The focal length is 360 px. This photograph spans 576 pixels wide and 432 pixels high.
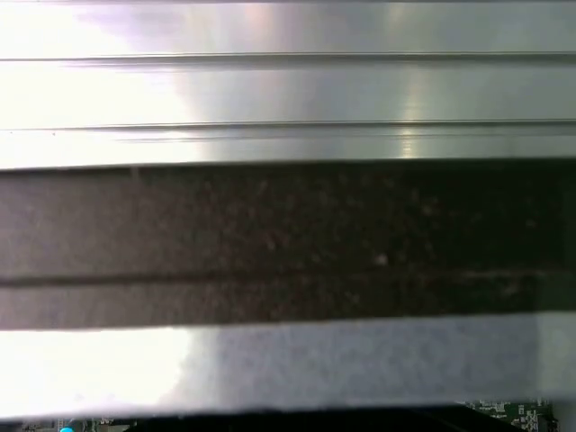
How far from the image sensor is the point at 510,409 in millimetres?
175

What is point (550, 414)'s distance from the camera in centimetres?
17.5
